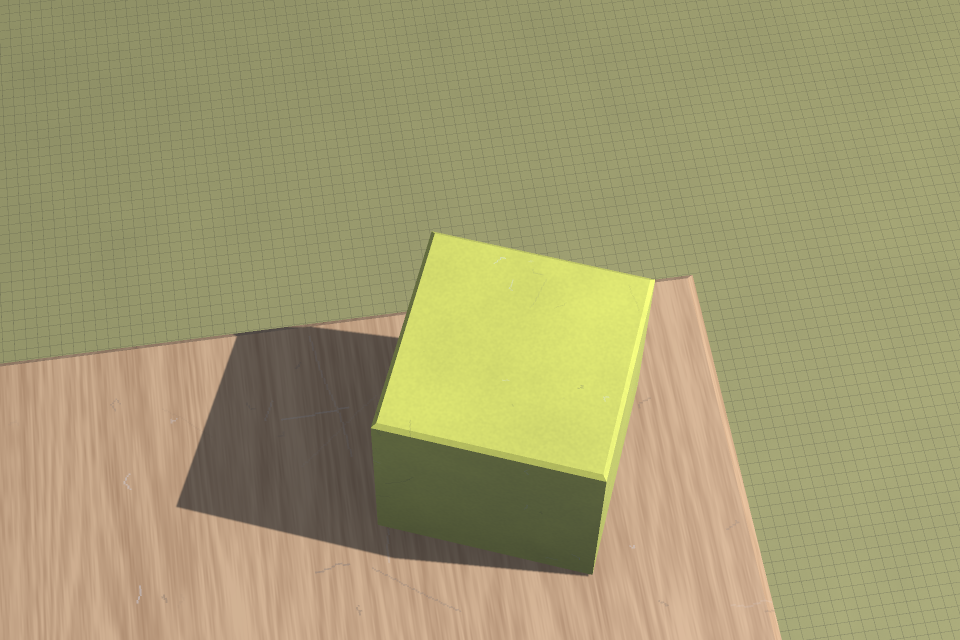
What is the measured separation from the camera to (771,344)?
1463 millimetres

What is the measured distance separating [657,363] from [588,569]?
61 mm

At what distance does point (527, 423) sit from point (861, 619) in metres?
0.962

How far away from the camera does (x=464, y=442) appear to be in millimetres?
441

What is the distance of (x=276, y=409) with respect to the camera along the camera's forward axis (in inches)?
19.82

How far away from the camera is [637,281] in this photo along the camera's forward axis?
0.462 meters

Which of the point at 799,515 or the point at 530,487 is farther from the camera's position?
the point at 799,515

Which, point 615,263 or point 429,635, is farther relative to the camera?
point 615,263

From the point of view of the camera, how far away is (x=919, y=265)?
149.8cm

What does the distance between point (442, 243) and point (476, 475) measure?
5.5 centimetres

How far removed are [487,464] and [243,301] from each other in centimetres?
104.6

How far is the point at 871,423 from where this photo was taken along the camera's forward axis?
1431 mm

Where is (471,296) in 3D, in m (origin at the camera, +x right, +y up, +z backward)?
(-0.002, 0.005, -0.459)

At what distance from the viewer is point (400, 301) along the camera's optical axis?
147.7cm

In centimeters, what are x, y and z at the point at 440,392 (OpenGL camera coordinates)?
(-0.9, -1.6, -44.7)

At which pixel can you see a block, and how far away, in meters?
[509, 401], 0.446 meters

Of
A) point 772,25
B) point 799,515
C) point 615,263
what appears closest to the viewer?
point 799,515

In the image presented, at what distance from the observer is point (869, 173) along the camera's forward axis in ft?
5.048
